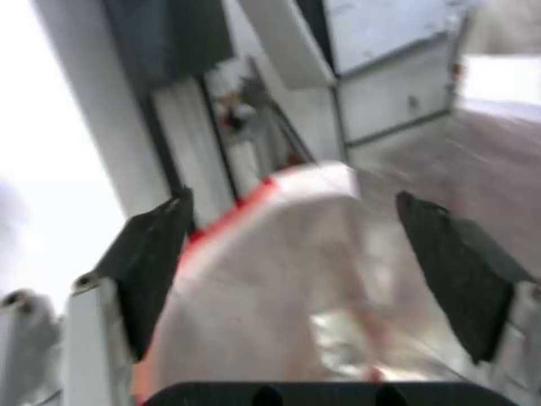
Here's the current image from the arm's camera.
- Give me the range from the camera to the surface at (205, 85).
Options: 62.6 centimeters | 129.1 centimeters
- 129.1 centimeters
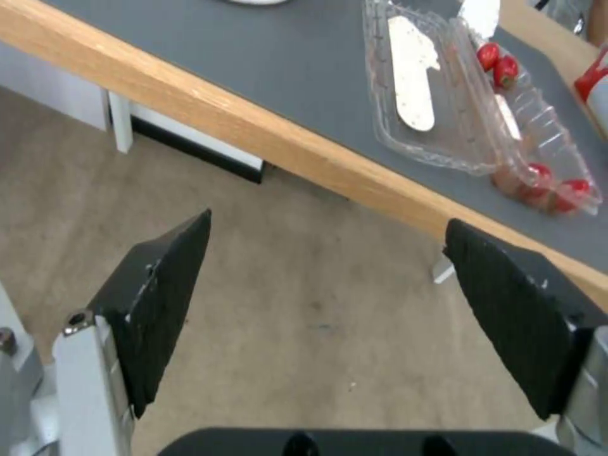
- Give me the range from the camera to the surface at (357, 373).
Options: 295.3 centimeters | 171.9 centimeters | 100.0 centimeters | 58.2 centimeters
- 100.0 centimeters
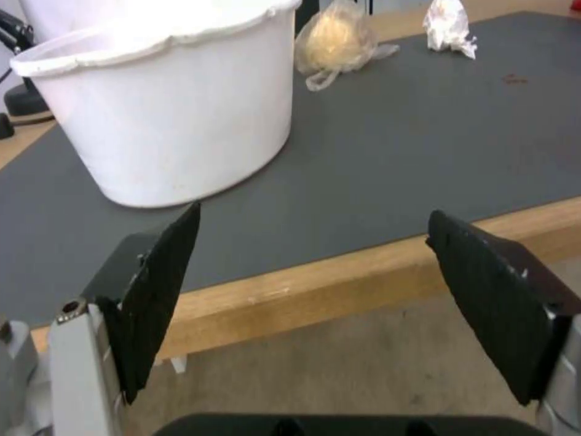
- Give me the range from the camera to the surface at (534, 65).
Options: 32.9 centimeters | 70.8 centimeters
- 32.9 centimeters
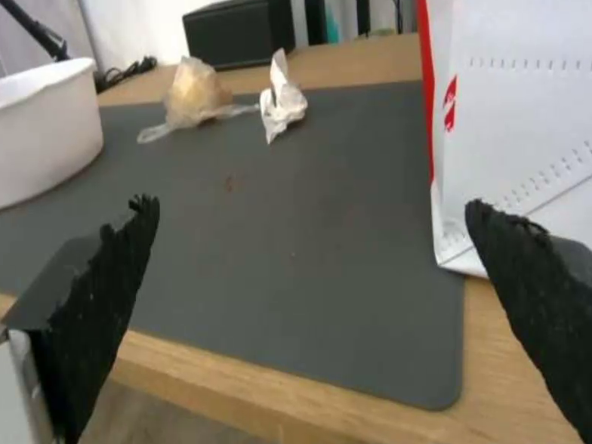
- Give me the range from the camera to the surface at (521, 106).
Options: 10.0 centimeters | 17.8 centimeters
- 17.8 centimeters
